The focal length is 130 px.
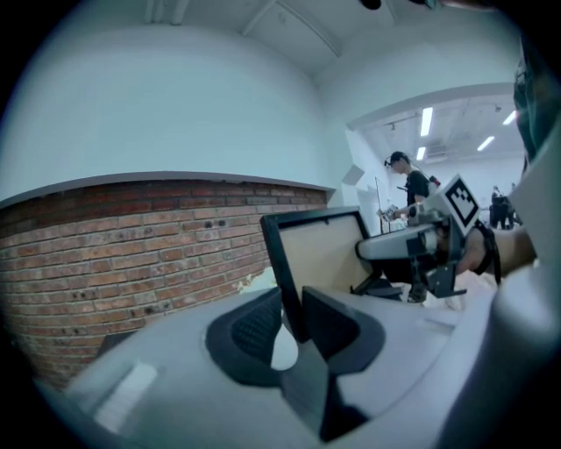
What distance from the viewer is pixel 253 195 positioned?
81.5 centimetres

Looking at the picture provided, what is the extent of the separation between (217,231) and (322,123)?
1.52 m

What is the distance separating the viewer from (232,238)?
27.95 inches

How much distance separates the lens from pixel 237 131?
612mm

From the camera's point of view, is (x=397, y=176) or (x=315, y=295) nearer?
(x=315, y=295)

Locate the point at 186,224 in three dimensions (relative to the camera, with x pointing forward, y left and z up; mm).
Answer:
(555, 483, -8)

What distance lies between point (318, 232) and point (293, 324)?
0.297 ft

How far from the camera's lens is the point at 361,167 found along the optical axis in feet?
4.18

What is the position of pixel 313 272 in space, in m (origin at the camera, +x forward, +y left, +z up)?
(0.120, -0.027, -0.047)

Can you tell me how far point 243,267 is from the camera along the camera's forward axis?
0.73 meters

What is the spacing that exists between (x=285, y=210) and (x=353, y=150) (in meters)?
0.96

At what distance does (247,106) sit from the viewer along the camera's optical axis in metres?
0.65

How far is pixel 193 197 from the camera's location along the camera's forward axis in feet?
1.90

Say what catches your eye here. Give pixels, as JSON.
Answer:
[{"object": "person", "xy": [411, 184]}]

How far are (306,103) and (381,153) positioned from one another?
3897 mm

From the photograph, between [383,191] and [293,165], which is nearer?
[293,165]

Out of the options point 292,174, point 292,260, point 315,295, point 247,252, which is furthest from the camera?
point 292,174

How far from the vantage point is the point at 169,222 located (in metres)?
0.50
